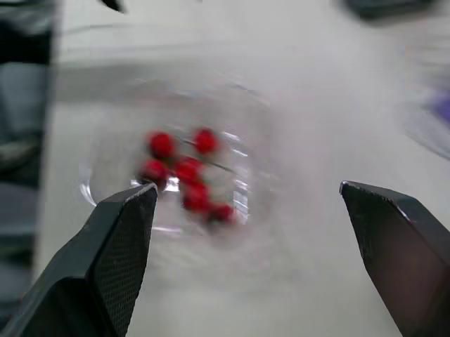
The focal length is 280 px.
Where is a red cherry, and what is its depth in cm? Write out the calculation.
Pixel: (205, 140)
Edges: (199, 131), (210, 153)
Apparent size = sqrt((210 - 199)^2 + (153 - 131)^2) = 25 px
Real size: about 2.8 cm
Depth = focal length * real size / apparent size = 280 * 2.8 / 25 = 31.4 cm
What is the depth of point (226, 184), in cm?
29.2
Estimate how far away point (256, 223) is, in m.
0.270
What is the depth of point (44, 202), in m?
0.273
